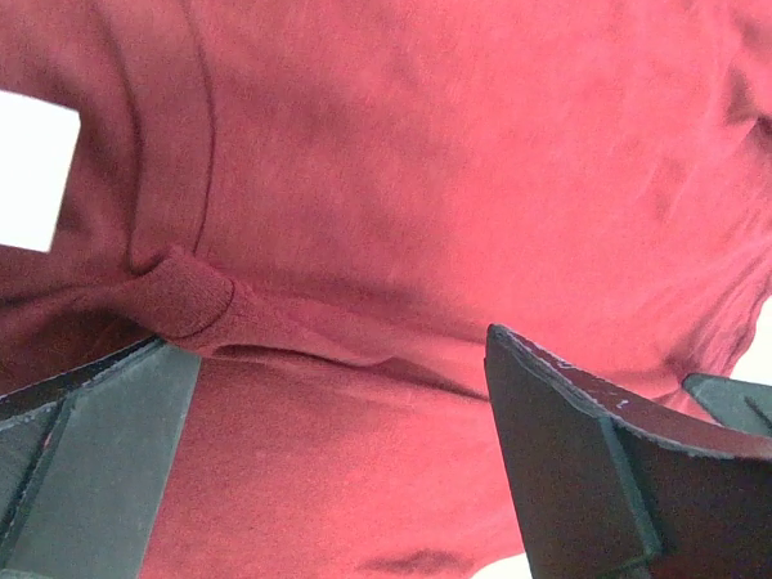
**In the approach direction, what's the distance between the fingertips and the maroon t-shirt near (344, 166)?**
roughly 1.6 inches

